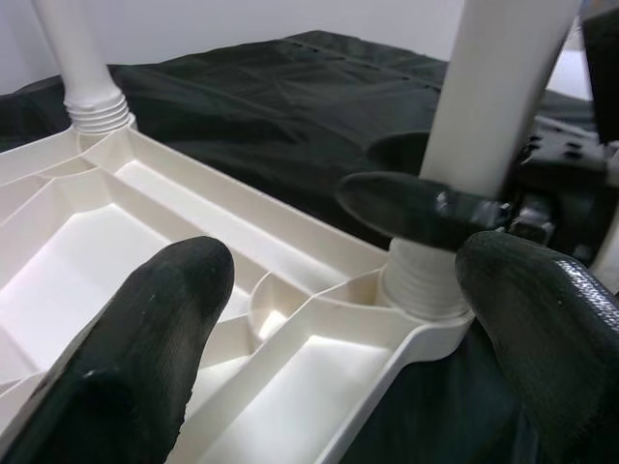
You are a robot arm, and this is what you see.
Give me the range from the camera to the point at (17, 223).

Approximately 19.0 centimetres.

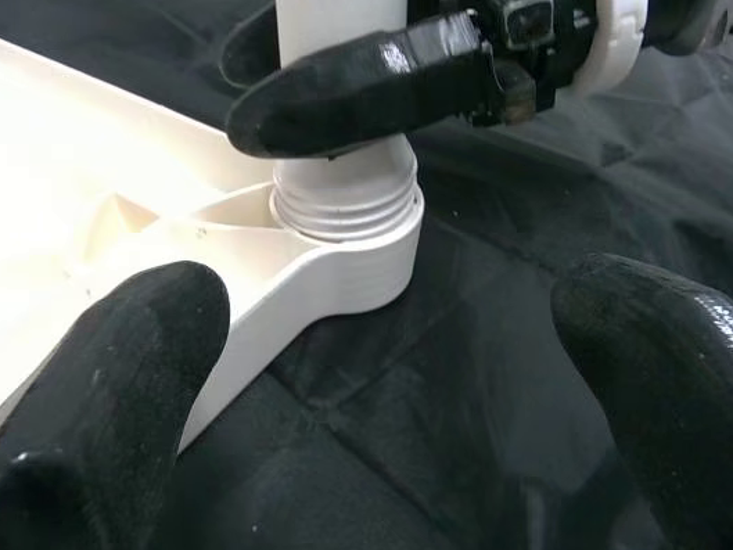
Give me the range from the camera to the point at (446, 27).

Approximately 12.5 centimetres.

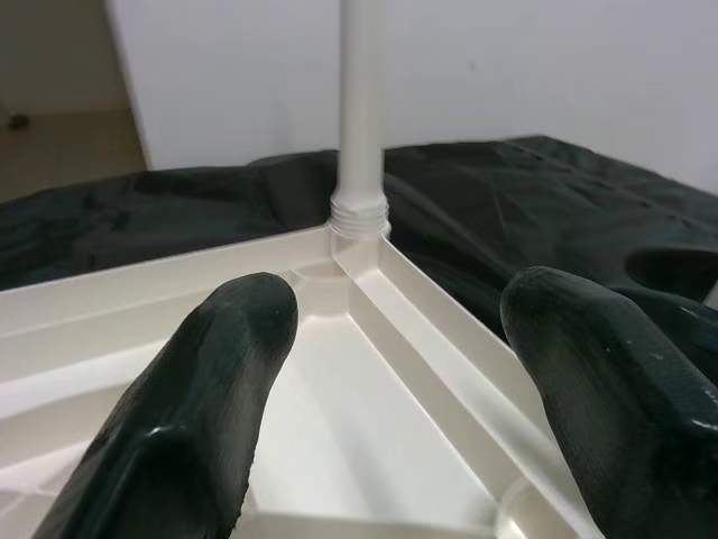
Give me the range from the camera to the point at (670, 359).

Approximately 6.2 centimetres.

